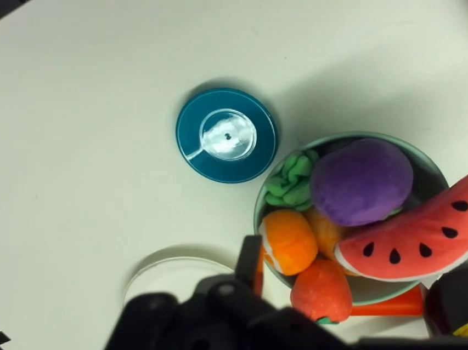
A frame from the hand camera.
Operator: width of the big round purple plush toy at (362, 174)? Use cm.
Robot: Around 7.5 centimetres.
